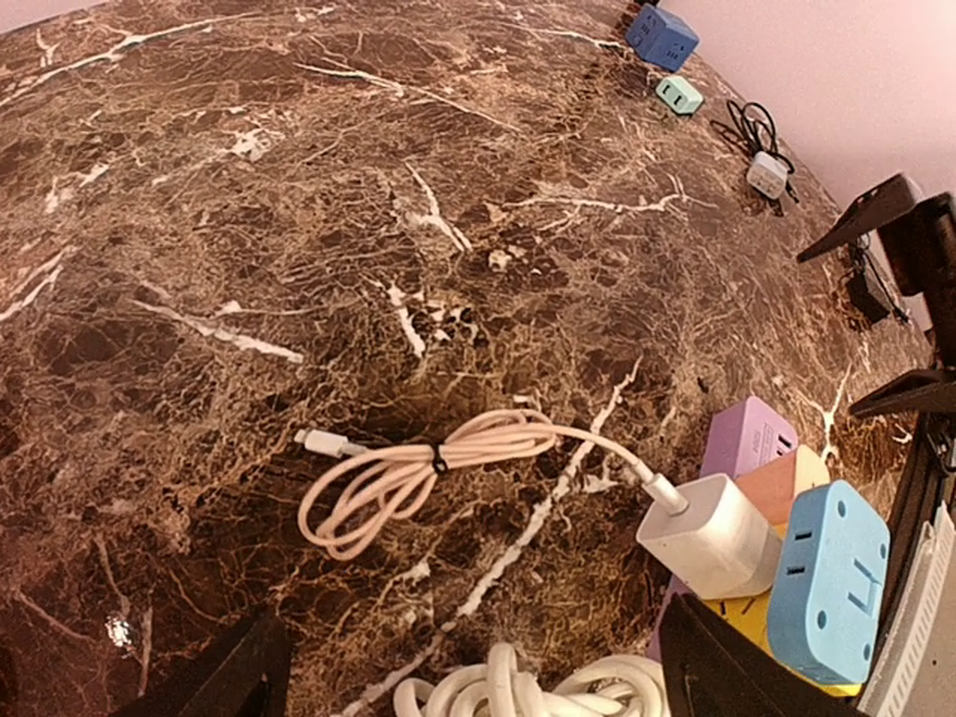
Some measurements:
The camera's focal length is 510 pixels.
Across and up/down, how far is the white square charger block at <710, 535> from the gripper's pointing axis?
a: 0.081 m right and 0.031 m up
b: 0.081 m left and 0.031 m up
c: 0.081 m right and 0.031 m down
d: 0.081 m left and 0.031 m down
c
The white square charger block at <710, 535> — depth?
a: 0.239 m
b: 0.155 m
b
